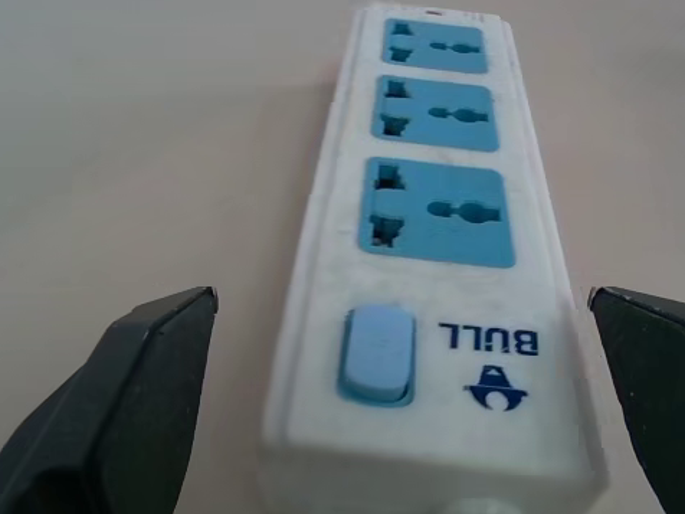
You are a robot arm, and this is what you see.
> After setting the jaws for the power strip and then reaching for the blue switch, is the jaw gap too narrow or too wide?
too wide
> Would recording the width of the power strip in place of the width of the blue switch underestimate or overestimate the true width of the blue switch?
overestimate
